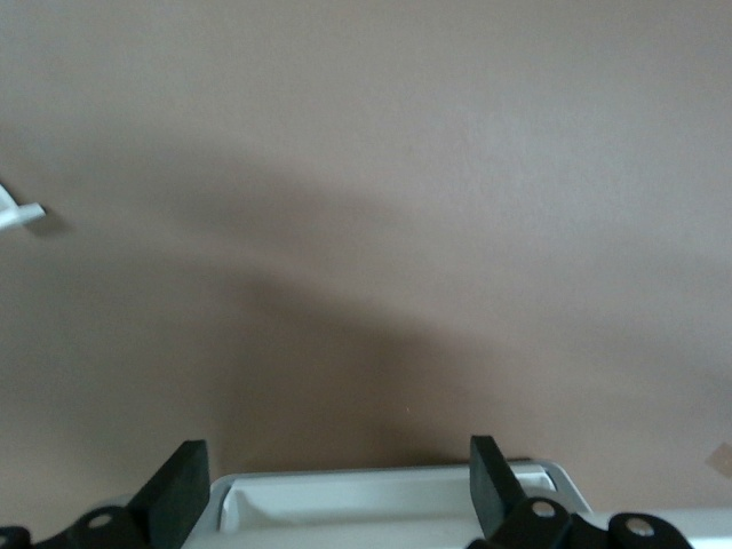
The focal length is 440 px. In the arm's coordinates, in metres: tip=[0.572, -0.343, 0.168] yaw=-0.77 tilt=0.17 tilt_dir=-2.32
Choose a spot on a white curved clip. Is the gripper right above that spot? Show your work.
White curved clip: pixel (14, 216)
Where the gripper would land: (354, 303)
Gap right in the image ≈ -0.229 m
Gap up in the image ≈ 0.071 m
Image right, in the arm's axes = (cos(yaw), sin(yaw)) = (cos(-0.77), sin(-0.77)) = (0.718, -0.696)
Image up, in the arm's axes = (-sin(yaw), cos(yaw)) = (0.696, 0.718)
Move = gap right × image right + gap up × image up = -0.229 × (0.718, -0.696) + 0.071 × (0.696, 0.718) = (-0.115, 0.210) m
New position = tip + move = (0.572, -0.343) + (-0.115, 0.210) = (0.457, -0.133) m
Distance to move = √((-0.115)² + 0.210²) = 0.239 m
Lined up (within 0.02 m)? 0.239 ≥ 0.02, so no
